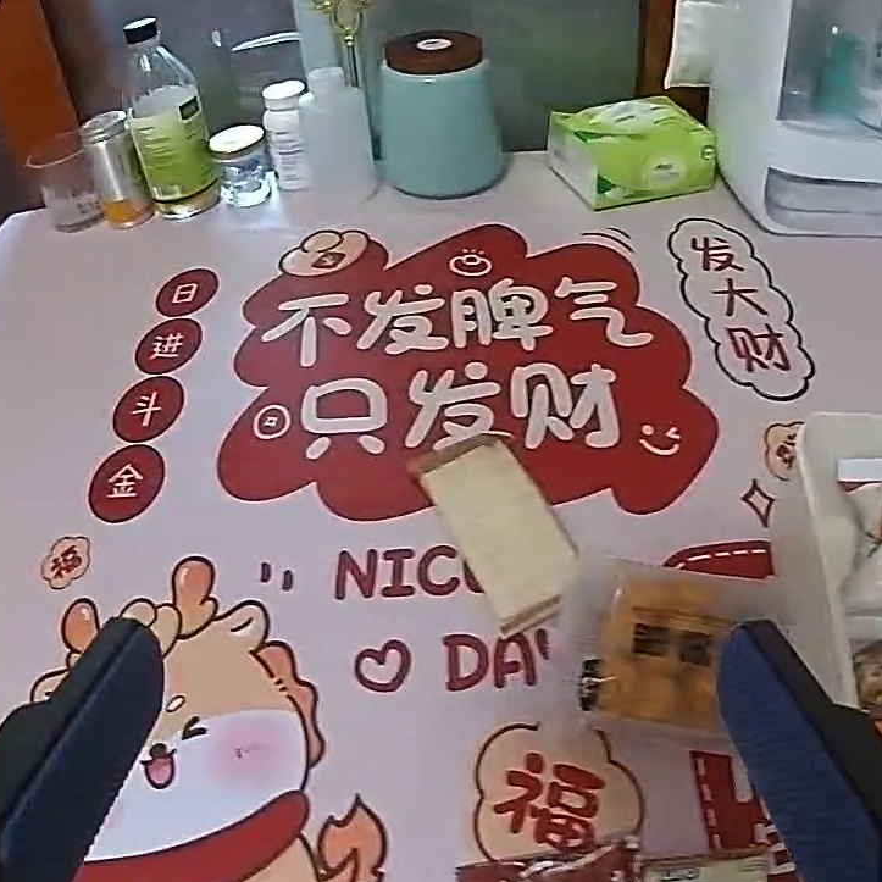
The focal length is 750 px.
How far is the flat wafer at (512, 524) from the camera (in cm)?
40.4
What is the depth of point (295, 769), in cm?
32.0
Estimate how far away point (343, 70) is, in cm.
62.4
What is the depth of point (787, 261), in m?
0.55
